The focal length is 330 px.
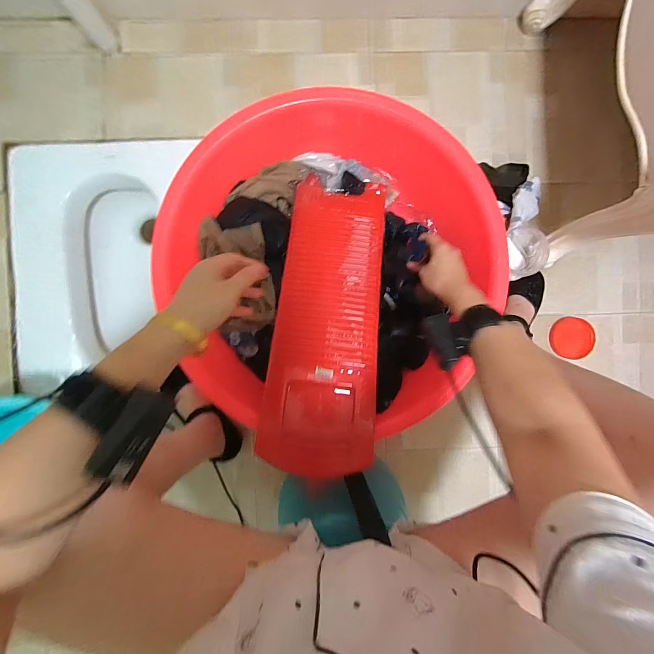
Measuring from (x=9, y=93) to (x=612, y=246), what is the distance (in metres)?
1.379

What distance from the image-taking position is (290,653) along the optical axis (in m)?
0.212

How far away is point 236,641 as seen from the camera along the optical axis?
25.5cm

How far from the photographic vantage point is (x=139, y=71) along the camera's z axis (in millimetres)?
707

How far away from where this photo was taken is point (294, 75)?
73.0cm

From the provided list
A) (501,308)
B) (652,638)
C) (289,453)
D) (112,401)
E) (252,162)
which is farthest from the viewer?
(252,162)

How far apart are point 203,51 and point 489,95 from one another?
63.7cm

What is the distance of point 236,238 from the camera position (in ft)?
2.022

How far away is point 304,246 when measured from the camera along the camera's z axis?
2.110ft

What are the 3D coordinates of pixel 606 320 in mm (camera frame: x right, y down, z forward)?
(646, -15, 764)

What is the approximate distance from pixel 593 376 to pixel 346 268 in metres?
0.420

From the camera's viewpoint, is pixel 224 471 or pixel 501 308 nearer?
pixel 501 308

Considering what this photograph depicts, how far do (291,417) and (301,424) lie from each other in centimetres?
2.1

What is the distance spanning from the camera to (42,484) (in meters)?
0.230

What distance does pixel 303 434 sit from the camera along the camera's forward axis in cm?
52.7

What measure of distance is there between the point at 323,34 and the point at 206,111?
0.971 feet

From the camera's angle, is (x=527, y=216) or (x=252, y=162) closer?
(x=252, y=162)

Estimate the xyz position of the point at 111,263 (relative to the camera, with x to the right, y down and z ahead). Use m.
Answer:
(-0.578, -0.171, 0.887)

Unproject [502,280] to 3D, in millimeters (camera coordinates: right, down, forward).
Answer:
(301, -79, 568)

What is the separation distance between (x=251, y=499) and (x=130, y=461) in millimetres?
599

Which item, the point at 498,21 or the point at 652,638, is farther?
the point at 498,21

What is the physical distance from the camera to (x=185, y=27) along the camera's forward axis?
0.694m

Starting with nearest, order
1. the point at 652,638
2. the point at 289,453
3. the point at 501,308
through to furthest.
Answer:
1. the point at 652,638
2. the point at 289,453
3. the point at 501,308
